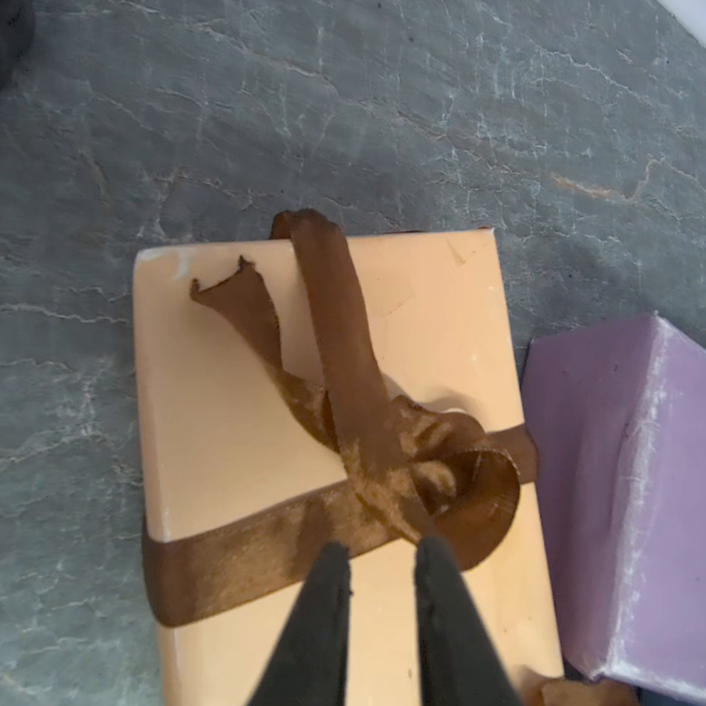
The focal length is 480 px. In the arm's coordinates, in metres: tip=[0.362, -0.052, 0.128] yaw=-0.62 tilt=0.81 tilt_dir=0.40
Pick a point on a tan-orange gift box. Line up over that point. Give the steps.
Tan-orange gift box: at (230, 455)
Spot straight below the gripper: (292, 518)
Gap right in the image ≈ -0.018 m
Gap up in the image ≈ 0.017 m
Image right, in the arm's axes = (cos(yaw), sin(yaw)) = (cos(-0.62), sin(-0.62)) = (0.814, -0.581)
Image up, in the arm's axes = (-sin(yaw), cos(yaw)) = (0.581, 0.814)
Move = gap right * image right + gap up * image up = -0.018 * (0.814, -0.581) + 0.017 * (0.581, 0.814) = (-0.005, 0.024) m
Goal = tip + move = (0.362, -0.052) + (-0.005, 0.024) = (0.357, -0.028) m
Length of the move = sqrt((-0.005)^2 + 0.024^2) = 0.025 m
Lined up already (within 0.02 m)? 0.025 >= 0.02, so no
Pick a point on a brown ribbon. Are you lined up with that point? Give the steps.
Brown ribbon: at (434, 476)
Spot straight below the gripper: (292, 518)
Gap right in the image ≈ 0.046 m
Gap up in the image ≈ 0.008 m
Image right, in the arm's axes = (cos(yaw), sin(yaw)) = (cos(-0.62), sin(-0.62)) = (0.814, -0.581)
Image up, in the arm's axes = (-sin(yaw), cos(yaw)) = (0.581, 0.814)
Move = gap right * image right + gap up * image up = 0.046 * (0.814, -0.581) + 0.008 * (0.581, 0.814) = (0.042, -0.020) m
Goal = tip + move = (0.362, -0.052) + (0.042, -0.020) = (0.404, -0.072) m
Length of the move = sqrt(0.042^2 + (-0.020)^2) = 0.047 m
Lined up (within 0.02 m)? 0.047 >= 0.02, so no
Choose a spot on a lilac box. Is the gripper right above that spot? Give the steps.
Lilac box: at (677, 461)
Spot straight below the gripper: (292, 518)
Gap right in the image ≈ 0.157 m
Gap up in the image ≈ 0.008 m
Image right, in the arm's axes = (cos(yaw), sin(yaw)) = (cos(-0.62), sin(-0.62)) = (0.814, -0.581)
Image up, in the arm's axes = (-sin(yaw), cos(yaw)) = (0.581, 0.814)
Move = gap right * image right + gap up * image up = 0.157 * (0.814, -0.581) + 0.008 * (0.581, 0.814) = (0.132, -0.085) m
Goal = tip + move = (0.362, -0.052) + (0.132, -0.085) = (0.494, -0.137) m
Length of the move = sqrt(0.132^2 + (-0.085)^2) = 0.157 m
Lined up (within 0.02 m)? 0.157 >= 0.02, so no
